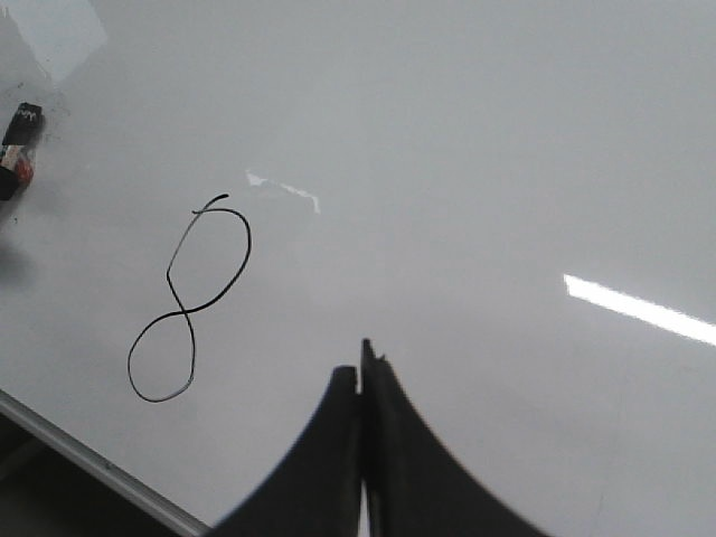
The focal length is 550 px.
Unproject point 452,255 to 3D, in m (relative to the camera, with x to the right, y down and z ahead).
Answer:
(0.069, 0.000, 0.388)

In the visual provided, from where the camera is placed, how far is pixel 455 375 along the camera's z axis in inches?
14.81

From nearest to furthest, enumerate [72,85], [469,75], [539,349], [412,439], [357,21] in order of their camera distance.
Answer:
[412,439] < [539,349] < [469,75] < [357,21] < [72,85]

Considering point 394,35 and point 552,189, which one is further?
point 394,35

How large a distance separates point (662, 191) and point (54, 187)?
20.47 inches

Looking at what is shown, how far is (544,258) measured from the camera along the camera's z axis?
0.36 metres

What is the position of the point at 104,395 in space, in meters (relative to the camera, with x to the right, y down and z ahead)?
(-0.222, 0.124, 0.492)

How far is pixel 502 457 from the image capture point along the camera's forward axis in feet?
1.17

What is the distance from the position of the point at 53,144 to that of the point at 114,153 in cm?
7.8

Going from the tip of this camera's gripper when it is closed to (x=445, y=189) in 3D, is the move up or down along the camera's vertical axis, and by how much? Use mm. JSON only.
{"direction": "up", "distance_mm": 79}

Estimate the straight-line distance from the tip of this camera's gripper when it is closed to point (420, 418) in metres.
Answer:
0.03

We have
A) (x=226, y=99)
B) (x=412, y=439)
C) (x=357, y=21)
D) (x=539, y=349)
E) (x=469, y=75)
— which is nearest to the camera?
(x=412, y=439)

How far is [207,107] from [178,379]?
0.23m

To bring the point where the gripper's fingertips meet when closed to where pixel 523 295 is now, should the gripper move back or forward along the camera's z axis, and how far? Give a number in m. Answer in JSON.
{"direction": "forward", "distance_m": 0.249}

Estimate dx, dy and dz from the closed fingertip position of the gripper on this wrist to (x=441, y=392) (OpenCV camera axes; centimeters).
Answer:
(5.7, 6.2, 26.2)

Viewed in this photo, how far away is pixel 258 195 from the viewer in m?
0.46

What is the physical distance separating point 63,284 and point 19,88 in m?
0.21

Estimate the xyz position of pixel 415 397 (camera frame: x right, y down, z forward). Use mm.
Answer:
(43, 99, 385)

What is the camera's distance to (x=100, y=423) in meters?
0.49

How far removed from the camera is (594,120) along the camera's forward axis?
363mm

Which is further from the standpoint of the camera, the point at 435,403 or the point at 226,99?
the point at 226,99

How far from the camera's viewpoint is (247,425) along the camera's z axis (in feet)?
1.43

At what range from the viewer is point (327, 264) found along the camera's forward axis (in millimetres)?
425

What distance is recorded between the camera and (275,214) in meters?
0.45

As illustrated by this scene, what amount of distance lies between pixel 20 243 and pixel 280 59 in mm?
319

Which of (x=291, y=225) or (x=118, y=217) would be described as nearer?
(x=291, y=225)

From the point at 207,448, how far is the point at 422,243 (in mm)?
240
